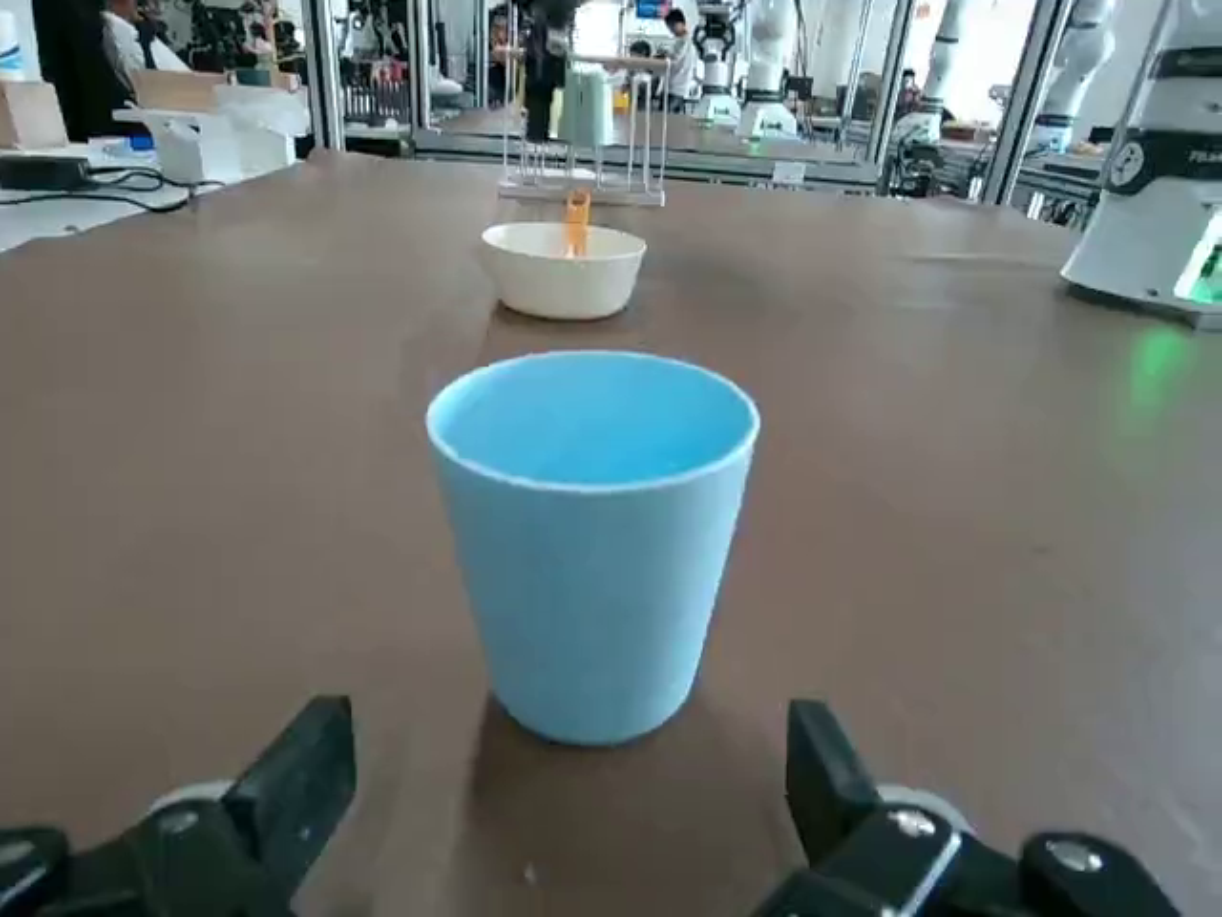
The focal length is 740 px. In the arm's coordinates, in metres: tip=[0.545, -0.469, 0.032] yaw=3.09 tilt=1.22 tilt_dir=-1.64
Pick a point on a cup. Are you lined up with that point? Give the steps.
Cup: pixel (594, 535)
Where the gripper would land if it went straight down: (570, 821)
Gap right in the image ≈ 0.003 m
Gap up in the image ≈ 0.008 m
Image right, in the arm's axes = (cos(yaw), sin(yaw)) = (cos(3.09), sin(3.09)) = (-0.999, 0.052)
Image up, in the arm's axes = (-sin(yaw), cos(yaw)) = (-0.052, -0.999)
Move = gap right * image right + gap up * image up = 0.003 * (-0.999, 0.052) + 0.008 * (-0.052, -0.999) = (-0.003, -0.008) m
Target = tip + move = (0.545, -0.469) + (-0.003, -0.008) = (0.542, -0.477) m
Distance to move = sqrt((-0.003)^2 + (-0.008)^2) = 0.009 m
Lined up (within 0.02 m)? 0.009 < 0.02, so yes
